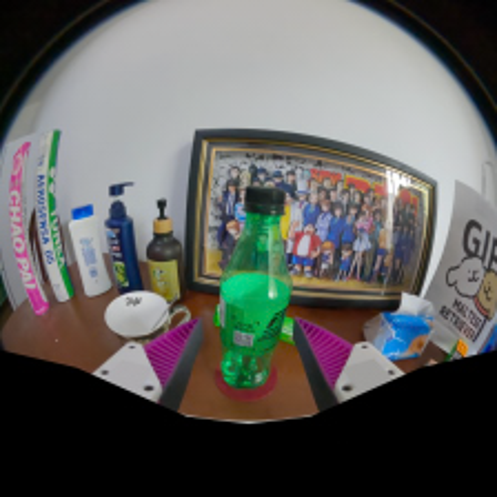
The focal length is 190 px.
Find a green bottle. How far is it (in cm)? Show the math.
Pixel: (256, 282)
Opposite edges: (220, 287), (291, 287)
Apparent size = 291 - 220 = 71 px
True size ≈ 5.9 cm
Depth = focal length × true size / apparent size = 190 × 5.9 / 71 = 15.8 cm
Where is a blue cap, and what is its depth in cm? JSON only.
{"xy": [85, 211], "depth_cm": 28.8}
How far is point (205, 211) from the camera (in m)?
0.390
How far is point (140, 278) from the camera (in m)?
0.376
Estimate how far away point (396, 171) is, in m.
0.319
